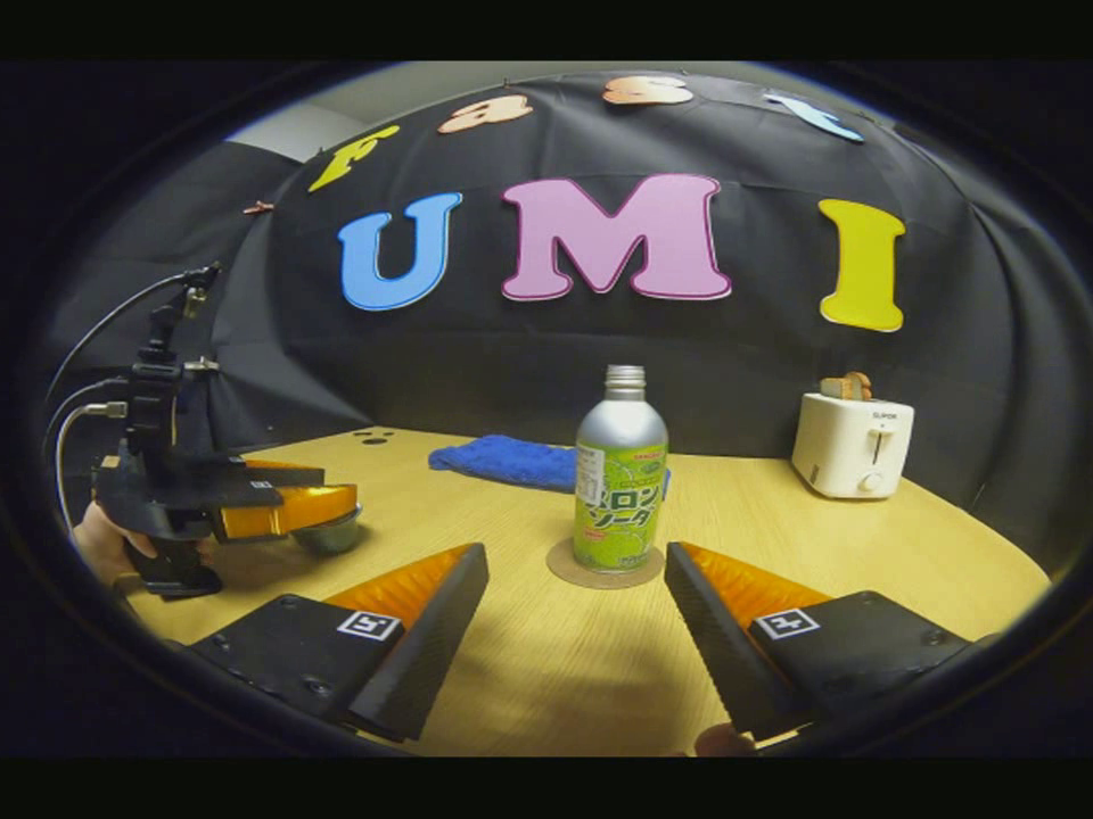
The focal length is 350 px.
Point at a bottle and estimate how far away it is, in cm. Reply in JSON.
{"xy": [622, 441], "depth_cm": 23.0}
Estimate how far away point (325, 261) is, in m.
0.460
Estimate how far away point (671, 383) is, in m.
0.544
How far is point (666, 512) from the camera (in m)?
0.362
